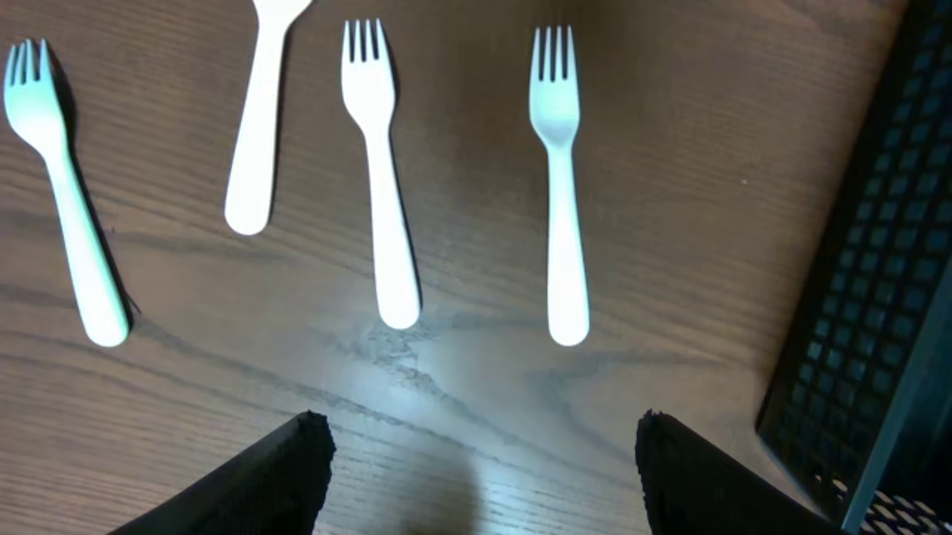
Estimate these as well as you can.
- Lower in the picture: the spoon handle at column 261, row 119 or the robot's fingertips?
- The robot's fingertips.
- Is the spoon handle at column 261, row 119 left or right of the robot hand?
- Left.
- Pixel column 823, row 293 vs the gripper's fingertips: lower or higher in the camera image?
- Higher.
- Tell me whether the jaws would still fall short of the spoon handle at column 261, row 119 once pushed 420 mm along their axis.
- No.
